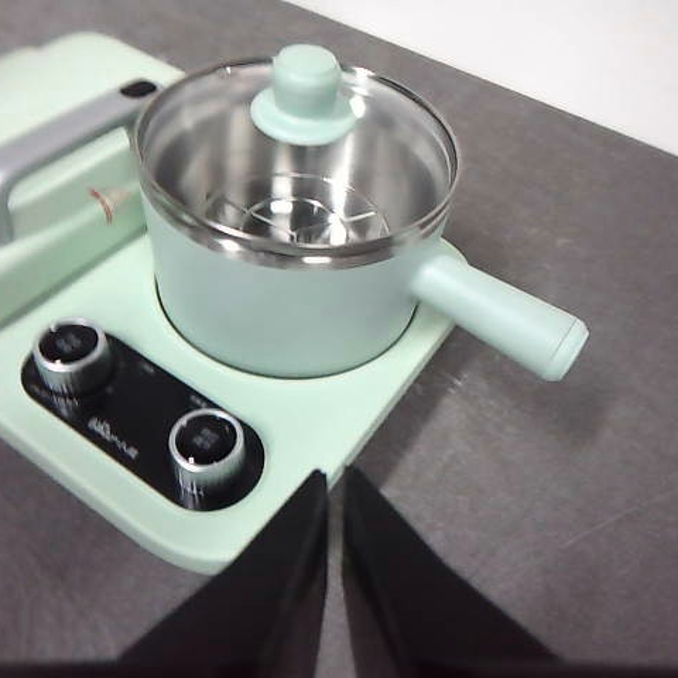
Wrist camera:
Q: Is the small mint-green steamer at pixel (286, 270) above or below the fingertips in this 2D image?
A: The small mint-green steamer at pixel (286, 270) appears above the fingertips in the 2D image.
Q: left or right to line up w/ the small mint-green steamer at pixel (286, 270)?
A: In the photo, the small mint-green steamer at pixel (286, 270) is found to the left of the gripper.
